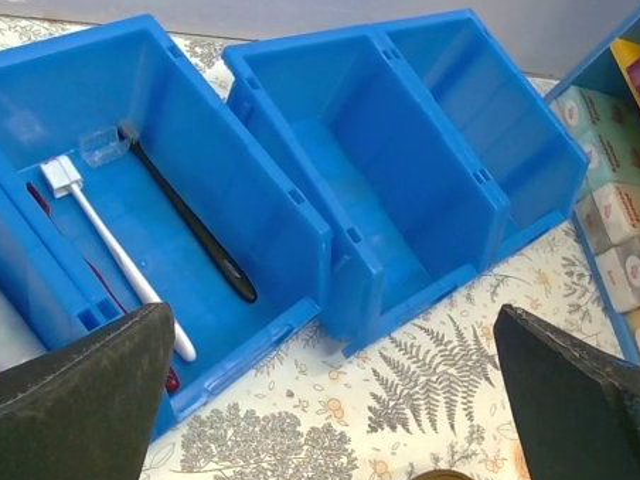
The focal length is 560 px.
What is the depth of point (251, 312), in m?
0.436
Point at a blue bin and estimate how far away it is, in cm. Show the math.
Pixel: (21, 104)
Edges: (50, 40), (261, 357)
Size in the image = √((261 - 50)² + (357 - 40)²) = 381 px
True size ≈ 24.4 cm
Depth = focal length × true size / size in the image = 560 × 24.4 / 381 = 35.9 cm
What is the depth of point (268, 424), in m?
0.407
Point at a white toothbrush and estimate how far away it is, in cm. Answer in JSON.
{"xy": [63, 176], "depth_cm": 40.8}
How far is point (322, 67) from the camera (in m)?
0.487
